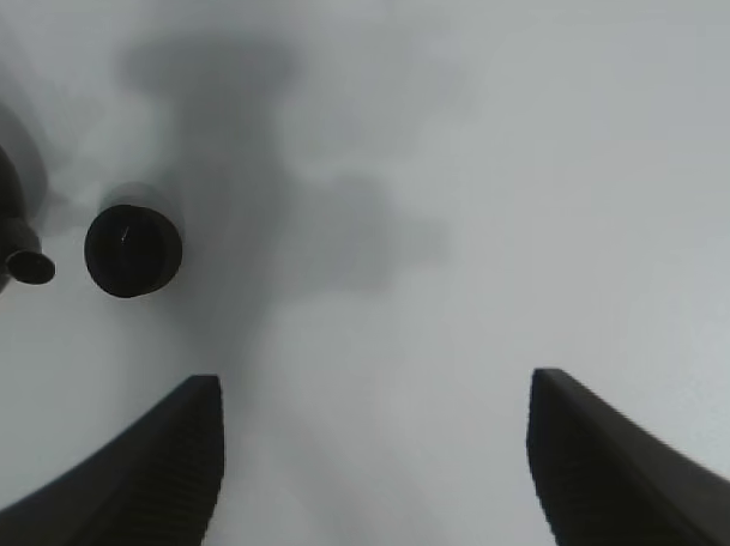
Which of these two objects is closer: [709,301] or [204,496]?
[204,496]

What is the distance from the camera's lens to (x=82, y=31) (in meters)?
0.36

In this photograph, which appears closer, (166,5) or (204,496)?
(204,496)

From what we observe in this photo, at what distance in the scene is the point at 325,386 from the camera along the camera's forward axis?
33.9cm

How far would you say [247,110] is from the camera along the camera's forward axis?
344mm

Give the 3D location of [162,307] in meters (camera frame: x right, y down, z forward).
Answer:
(-0.120, 0.020, 0.356)

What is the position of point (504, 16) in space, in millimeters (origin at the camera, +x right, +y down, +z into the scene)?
(73, -135, 314)

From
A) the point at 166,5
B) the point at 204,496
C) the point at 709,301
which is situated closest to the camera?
the point at 204,496

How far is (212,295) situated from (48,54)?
0.589 feet

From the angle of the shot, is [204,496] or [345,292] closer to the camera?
[204,496]

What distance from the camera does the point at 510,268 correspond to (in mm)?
316

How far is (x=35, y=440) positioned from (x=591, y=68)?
1.272ft

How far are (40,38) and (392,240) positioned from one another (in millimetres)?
249

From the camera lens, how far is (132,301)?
36.0cm

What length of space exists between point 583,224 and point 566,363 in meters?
0.07

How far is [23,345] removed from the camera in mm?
376

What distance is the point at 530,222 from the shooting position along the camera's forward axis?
0.31m

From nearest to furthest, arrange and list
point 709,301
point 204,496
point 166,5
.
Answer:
point 204,496 < point 709,301 < point 166,5

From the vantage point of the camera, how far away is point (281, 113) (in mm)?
340

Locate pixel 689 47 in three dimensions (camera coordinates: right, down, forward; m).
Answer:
(0.160, -0.111, 0.296)

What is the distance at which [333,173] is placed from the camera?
0.33 metres

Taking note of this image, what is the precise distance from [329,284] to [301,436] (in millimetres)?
88

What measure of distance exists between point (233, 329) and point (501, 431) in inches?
10.42
